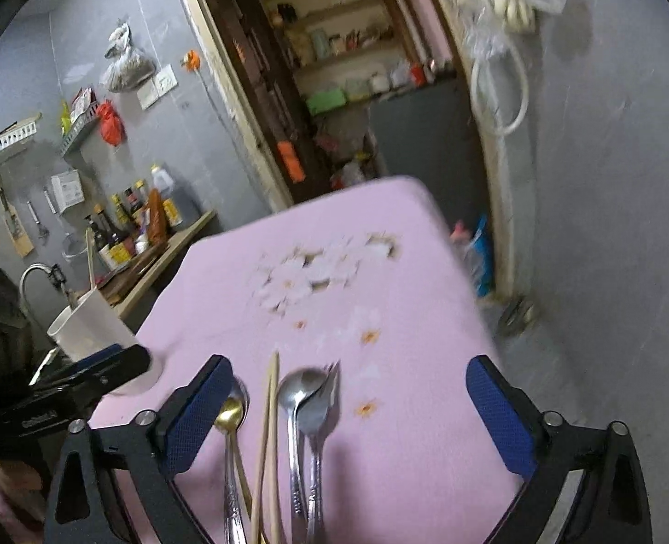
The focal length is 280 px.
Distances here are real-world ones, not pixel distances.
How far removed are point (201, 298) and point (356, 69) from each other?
2.002 meters

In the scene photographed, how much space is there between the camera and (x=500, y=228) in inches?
34.27

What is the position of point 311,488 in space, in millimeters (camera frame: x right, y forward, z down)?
(-15, 130, 126)

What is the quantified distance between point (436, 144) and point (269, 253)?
0.954 m

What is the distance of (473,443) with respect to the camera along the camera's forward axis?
120 mm

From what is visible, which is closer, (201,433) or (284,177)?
(201,433)

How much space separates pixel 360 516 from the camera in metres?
0.108

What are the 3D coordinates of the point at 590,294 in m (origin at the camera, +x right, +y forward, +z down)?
(0.666, 0.512, 0.054)

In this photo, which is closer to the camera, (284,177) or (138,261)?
(138,261)

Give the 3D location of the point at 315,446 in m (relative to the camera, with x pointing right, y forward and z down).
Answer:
(-0.013, 0.152, 0.108)

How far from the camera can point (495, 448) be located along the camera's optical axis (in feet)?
0.374

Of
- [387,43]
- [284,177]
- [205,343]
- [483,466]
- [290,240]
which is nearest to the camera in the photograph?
[483,466]

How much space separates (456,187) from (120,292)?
4.270 feet

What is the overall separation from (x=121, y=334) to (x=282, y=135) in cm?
143.8

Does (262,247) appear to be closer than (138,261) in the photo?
Yes

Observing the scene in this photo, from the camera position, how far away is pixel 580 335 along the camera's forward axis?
0.577 metres

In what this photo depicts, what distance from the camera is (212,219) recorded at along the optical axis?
92.3 cm

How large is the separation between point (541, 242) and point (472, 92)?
55.2 centimetres

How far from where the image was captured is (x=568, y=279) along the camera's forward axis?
24.61 inches

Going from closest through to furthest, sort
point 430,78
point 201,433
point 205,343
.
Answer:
point 201,433
point 205,343
point 430,78

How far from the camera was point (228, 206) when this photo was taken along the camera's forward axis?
90.6 cm

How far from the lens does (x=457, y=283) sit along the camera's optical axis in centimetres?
23.5

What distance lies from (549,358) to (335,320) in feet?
3.126
